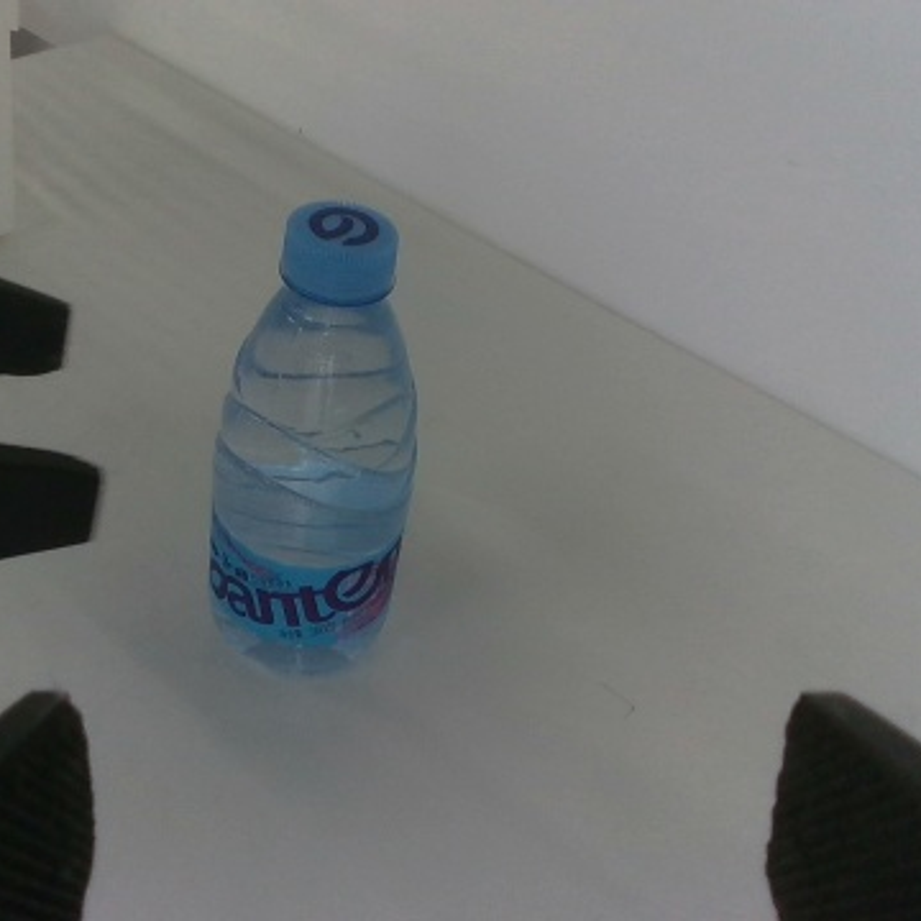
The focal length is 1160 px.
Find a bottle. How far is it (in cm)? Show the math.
Position in the image: (318, 423)
Edge pixels: (222, 431), (416, 443)
Size in the image = sqrt((416 - 222)^2 + (443 - 431)^2) = 194 px
Physical size: about 5.9 cm
Distance from the camera = focal length * physical size / size in the image = 1160 * 5.9 / 194 = 35.3 cm
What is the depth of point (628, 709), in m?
0.41
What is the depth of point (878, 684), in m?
0.43
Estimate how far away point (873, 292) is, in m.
0.51
